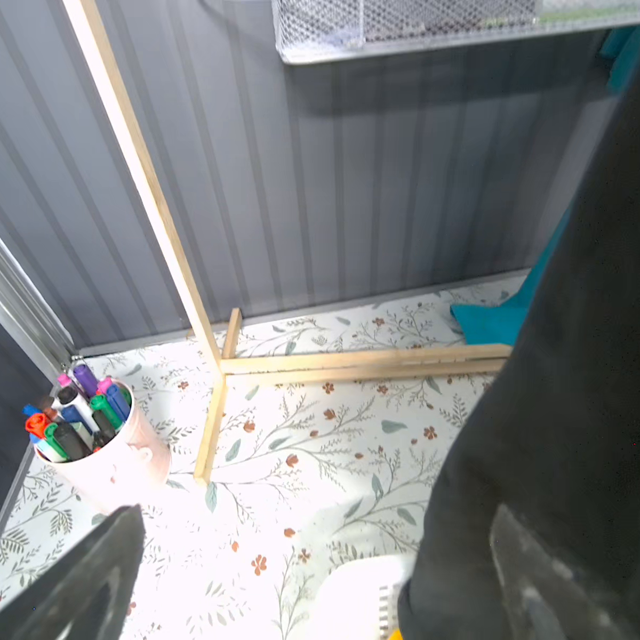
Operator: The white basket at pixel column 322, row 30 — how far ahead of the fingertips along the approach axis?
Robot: Moving straight along its axis, the tool tip reaches the level of the white basket at pixel column 322, row 30 after 29.7 centimetres.
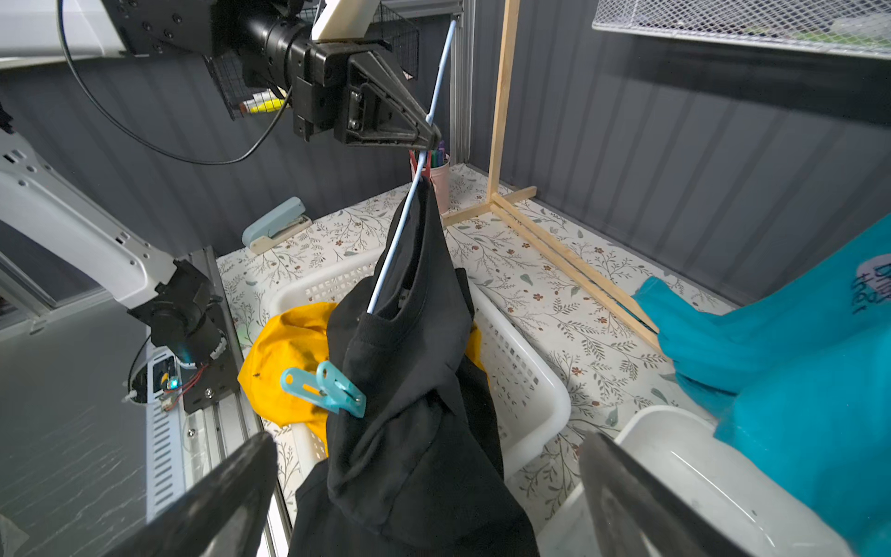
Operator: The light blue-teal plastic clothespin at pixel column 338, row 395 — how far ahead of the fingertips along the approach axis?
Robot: Moving straight along its axis, the tool tip reaches the level of the light blue-teal plastic clothespin at pixel column 338, row 395 after 8.2 centimetres.
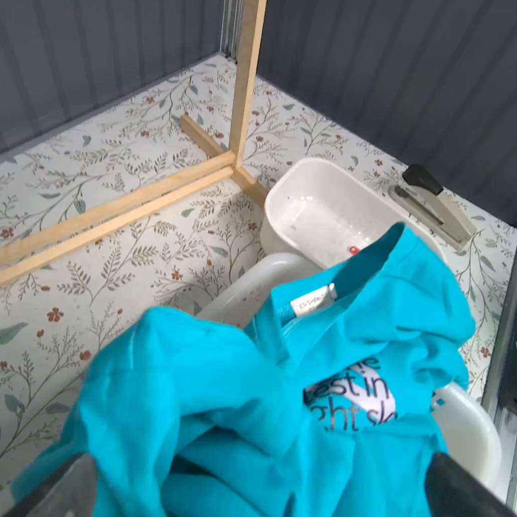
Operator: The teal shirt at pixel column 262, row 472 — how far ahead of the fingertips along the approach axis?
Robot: Moving straight along its axis, the tool tip reaches the level of the teal shirt at pixel column 262, row 472 after 4.2 centimetres.
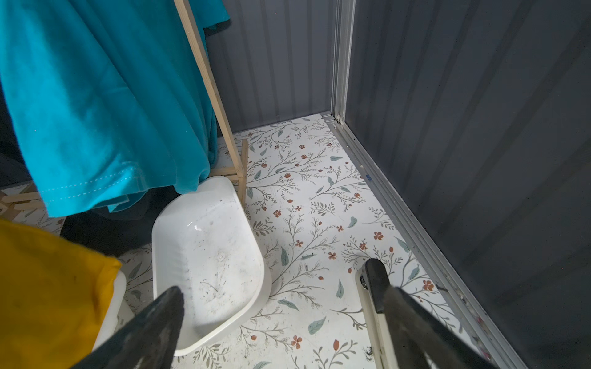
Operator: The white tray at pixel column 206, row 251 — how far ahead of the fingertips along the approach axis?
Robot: Moving straight along its axis, the tool tip reaches the level of the white tray at pixel column 206, row 251 after 23.3 centimetres.
